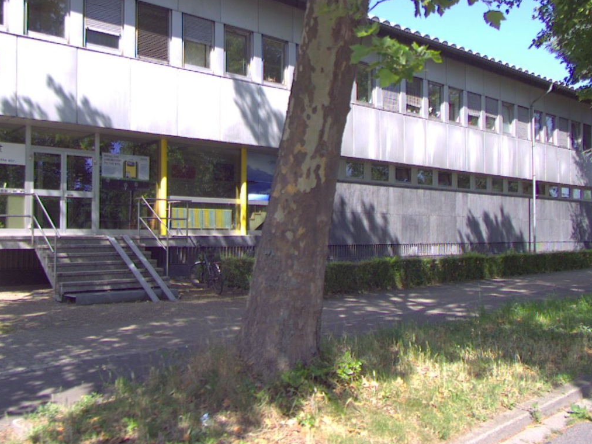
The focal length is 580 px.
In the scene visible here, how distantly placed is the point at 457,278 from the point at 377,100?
8.00 metres

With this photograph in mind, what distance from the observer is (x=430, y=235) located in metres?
25.2

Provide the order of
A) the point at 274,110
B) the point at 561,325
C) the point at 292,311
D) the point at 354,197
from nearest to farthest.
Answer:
the point at 561,325 → the point at 292,311 → the point at 274,110 → the point at 354,197

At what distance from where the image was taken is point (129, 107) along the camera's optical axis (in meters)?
14.8

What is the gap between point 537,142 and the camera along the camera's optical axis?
100ft

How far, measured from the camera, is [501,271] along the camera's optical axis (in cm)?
1880

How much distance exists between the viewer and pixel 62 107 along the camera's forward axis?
1355cm

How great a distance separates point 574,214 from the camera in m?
34.8

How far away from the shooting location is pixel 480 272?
1774 cm

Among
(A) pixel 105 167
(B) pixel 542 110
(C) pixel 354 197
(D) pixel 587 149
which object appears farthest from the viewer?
(D) pixel 587 149

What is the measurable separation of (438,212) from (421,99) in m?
4.73

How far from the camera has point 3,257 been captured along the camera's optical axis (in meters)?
13.0

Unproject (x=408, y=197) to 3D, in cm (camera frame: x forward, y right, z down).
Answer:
(2420, 441, -97)

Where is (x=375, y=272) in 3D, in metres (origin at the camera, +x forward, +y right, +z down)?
(14.34, 1.86, 1.17)

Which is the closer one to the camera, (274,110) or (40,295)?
(40,295)

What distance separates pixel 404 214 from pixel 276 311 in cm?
1439

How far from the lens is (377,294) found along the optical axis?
13354 mm

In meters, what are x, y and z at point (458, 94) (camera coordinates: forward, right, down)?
(26.15, 6.86, -5.28)

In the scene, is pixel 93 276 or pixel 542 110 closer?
pixel 93 276

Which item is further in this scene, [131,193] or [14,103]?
[131,193]

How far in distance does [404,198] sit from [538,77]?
39.8 feet

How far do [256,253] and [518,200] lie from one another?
56.1ft

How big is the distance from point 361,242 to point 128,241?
35.5ft
